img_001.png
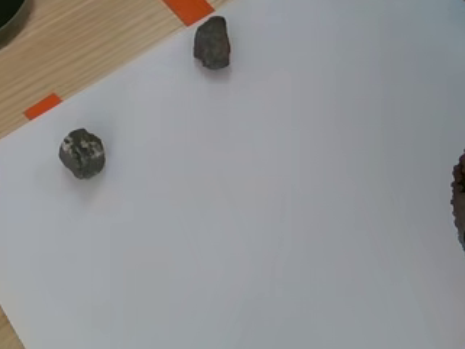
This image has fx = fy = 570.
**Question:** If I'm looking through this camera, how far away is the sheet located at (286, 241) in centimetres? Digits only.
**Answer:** 26.8

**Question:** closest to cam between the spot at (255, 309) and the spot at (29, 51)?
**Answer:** spot at (255, 309)

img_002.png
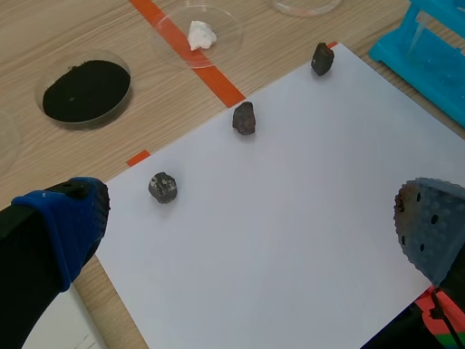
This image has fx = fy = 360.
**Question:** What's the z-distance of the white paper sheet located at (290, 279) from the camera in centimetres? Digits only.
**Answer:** 24.9

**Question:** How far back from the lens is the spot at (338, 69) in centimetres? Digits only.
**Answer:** 34.7

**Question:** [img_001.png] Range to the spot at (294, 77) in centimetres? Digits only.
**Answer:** 30.7

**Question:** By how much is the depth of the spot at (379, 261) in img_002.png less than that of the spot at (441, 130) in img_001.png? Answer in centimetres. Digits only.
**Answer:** 4.2

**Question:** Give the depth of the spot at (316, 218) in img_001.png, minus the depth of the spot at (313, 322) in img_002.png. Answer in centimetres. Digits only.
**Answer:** 3.9

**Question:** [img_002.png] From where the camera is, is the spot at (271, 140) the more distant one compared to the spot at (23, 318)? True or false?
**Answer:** True

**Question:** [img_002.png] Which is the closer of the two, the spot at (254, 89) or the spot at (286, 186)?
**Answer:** spot at (286, 186)

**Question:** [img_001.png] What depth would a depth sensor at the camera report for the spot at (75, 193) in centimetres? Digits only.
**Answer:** 27.1

